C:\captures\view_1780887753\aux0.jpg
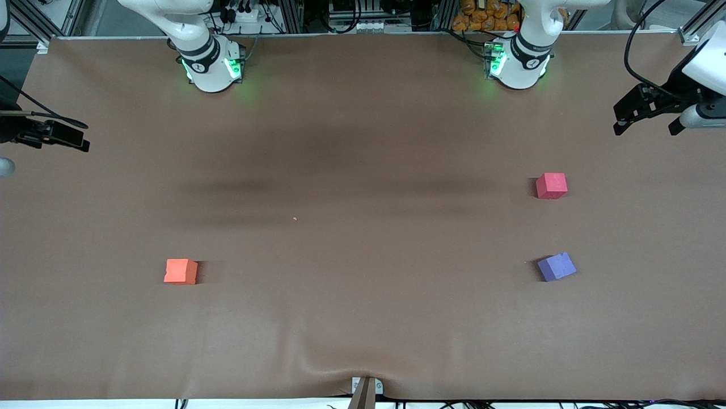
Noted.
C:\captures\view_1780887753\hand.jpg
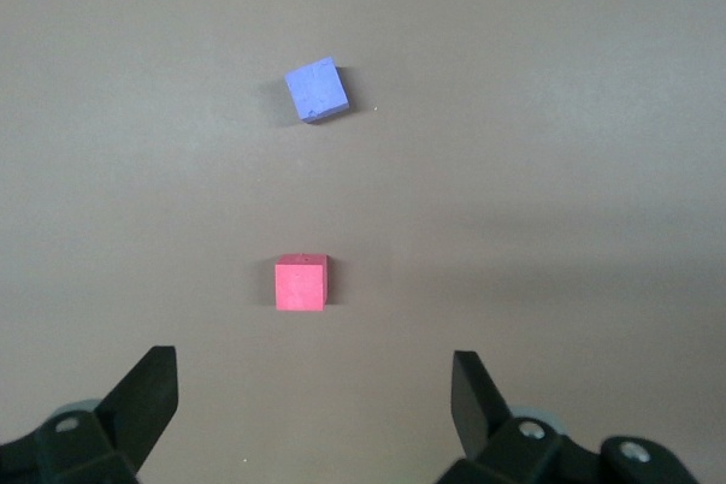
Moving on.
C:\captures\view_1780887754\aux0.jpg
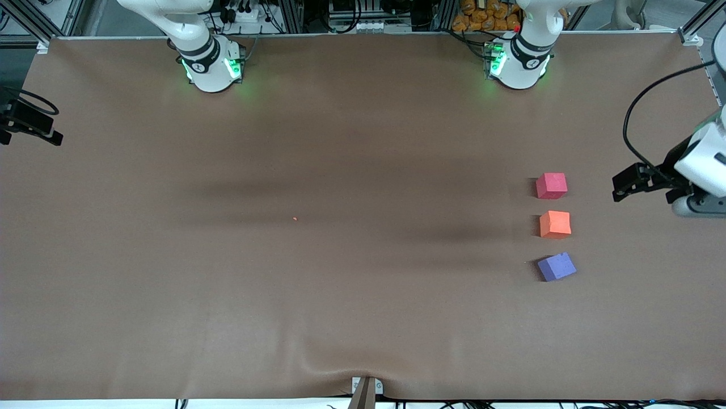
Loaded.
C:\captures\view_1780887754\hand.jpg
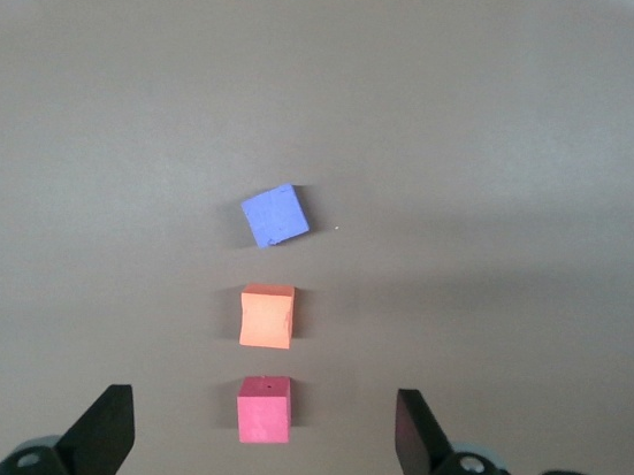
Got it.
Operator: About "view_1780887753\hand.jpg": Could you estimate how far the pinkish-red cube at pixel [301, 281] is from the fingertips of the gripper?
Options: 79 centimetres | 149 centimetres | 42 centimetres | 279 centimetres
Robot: 42 centimetres
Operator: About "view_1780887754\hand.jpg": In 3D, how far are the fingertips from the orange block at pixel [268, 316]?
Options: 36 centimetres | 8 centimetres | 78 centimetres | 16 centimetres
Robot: 36 centimetres
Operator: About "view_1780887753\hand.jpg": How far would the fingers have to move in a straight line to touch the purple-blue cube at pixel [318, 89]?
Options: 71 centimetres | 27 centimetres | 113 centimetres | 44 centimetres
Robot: 44 centimetres
